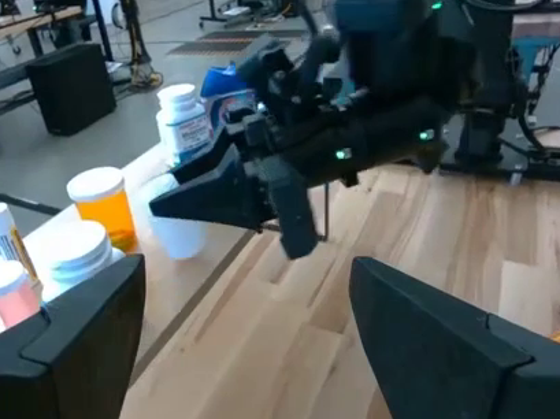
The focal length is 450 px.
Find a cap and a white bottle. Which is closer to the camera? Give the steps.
Cap: pixel (99, 182), depth ≈ 34.7 cm
White bottle: pixel (181, 117), depth ≈ 46.8 cm
Comparison: 34.7 < 46.8
Closer to the camera: cap
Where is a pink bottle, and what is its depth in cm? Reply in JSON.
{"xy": [11, 293], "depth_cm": 26.8}
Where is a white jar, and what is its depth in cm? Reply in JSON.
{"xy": [84, 252], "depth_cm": 24.1}
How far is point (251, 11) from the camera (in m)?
5.683
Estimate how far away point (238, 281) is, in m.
0.544
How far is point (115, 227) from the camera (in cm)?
36.3
